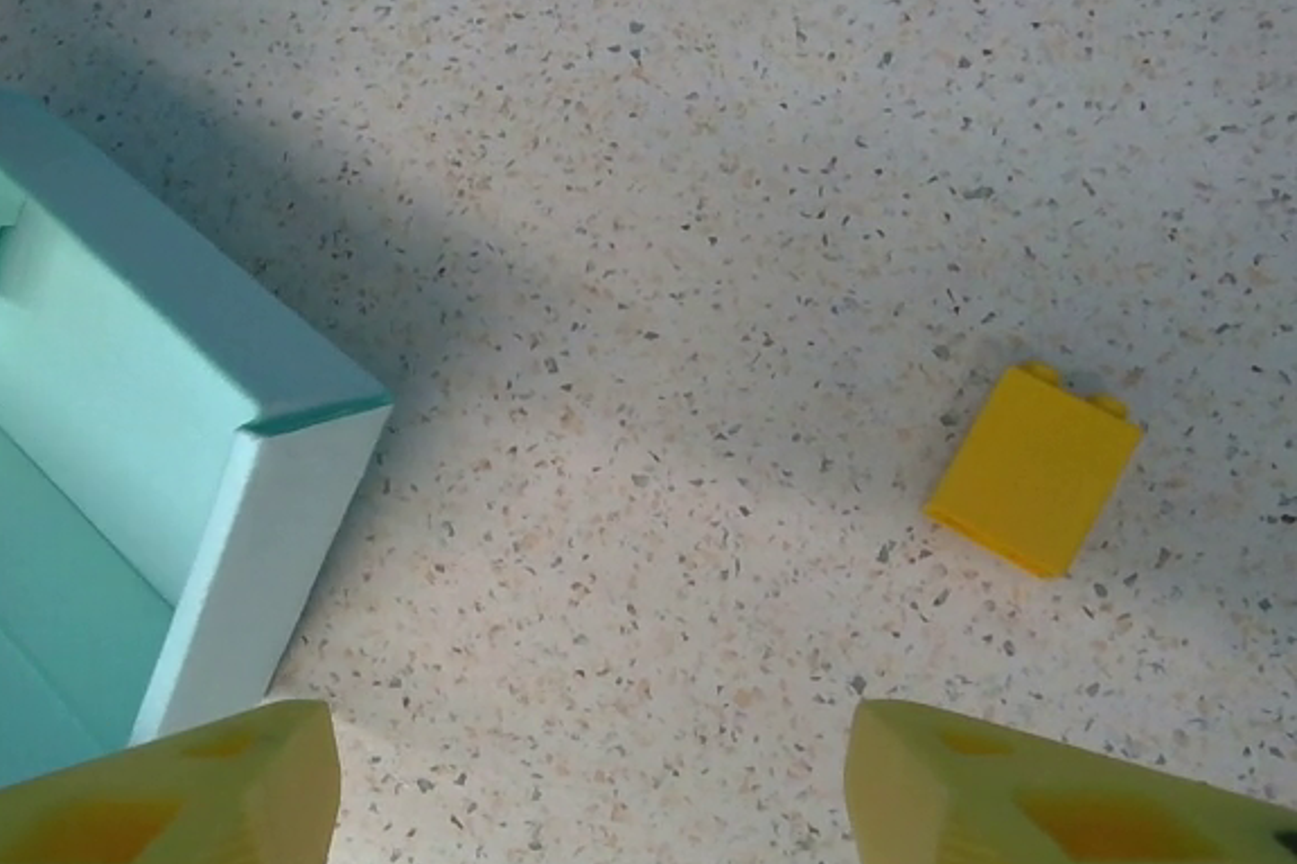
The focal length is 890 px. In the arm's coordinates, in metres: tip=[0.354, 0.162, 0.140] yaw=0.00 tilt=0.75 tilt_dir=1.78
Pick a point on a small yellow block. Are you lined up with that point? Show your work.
Small yellow block: pixel (1029, 483)
Going straight down, the gripper lands at: (692, 694)
Error right in the image ≈ 0.078 m
Error up in the image ≈ 0.046 m
Image right, in the arm's axes = (cos(yaw), sin(yaw)) = (cos(0.00), sin(0.00)) = (1.000, 0.000)
Image up, in the arm's axes = (-sin(yaw), cos(yaw)) = (0.000, 1.000)
Move = error right * image right + error up * image up = 0.078 * (1.000, 0.000) + 0.046 * (0.000, 1.000) = (0.078, 0.046) m
Goal = tip + move = (0.354, 0.162) + (0.078, 0.046) = (0.432, 0.208) m
Length of the move = sqrt(0.078^2 + 0.046^2) = 0.091 m
Lined up (within 0.02 m)? 0.091 >= 0.02, so no
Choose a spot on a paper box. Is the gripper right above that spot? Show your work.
Paper box: pixel (111, 450)
Going straight down, the gripper lands at: (692, 694)
Error right in the image ≈ -0.152 m
Error up in the image ≈ 0.064 m
Image right, in the arm's axes = (cos(yaw), sin(yaw)) = (cos(0.00), sin(0.00)) = (1.000, 0.000)
Image up, in the arm's axes = (-sin(yaw), cos(yaw)) = (0.000, 1.000)
Move = error right * image right + error up * image up = -0.152 * (1.000, 0.000) + 0.064 * (0.000, 1.000) = (-0.152, 0.064) m
Goal = tip + move = (0.354, 0.162) + (-0.152, 0.064) = (0.202, 0.226) m
Length of the move = sqrt((-0.152)^2 + 0.064^2) = 0.165 m
Lined up (within 0.02 m)? 0.165 >= 0.02, so no
